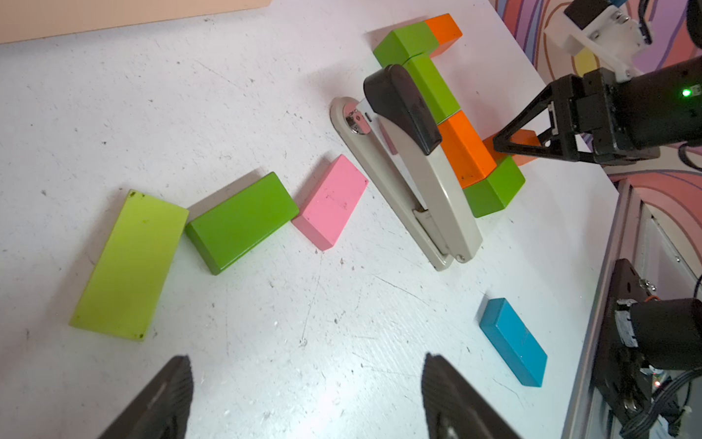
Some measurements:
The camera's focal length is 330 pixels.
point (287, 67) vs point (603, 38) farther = point (603, 38)
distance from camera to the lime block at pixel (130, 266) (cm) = 13.6
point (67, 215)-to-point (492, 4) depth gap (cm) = 44.5
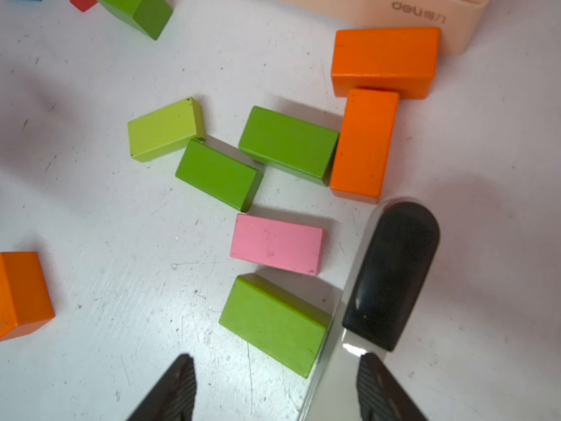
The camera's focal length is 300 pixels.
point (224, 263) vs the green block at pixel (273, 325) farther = point (224, 263)
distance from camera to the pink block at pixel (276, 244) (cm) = 20.1
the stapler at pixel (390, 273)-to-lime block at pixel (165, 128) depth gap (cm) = 9.2
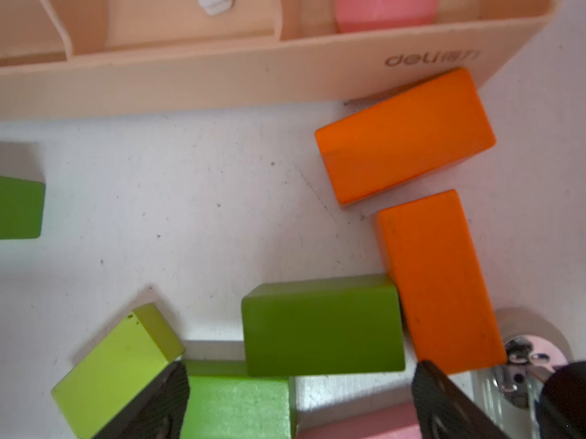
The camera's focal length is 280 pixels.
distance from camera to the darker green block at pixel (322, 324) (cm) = 10.9
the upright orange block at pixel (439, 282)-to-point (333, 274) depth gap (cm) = 3.4
